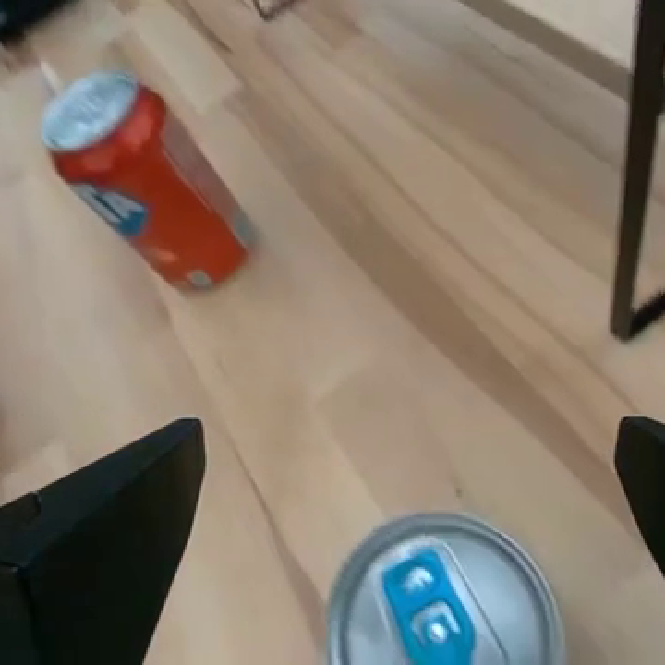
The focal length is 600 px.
Say whether I should move up or down, in my camera's view, to point at the silver lid at x=84, y=113.

up

Is the can at x=442, y=599 less than 0.062 meters from the gripper's fingertips? True or false?

true

Is the silver lid at x=84, y=113 to the gripper's left or to its right?

left

How much does the wrist need to advance for the fingertips to be even with the silver lid at x=84, y=113 (metres)?

0.207 meters

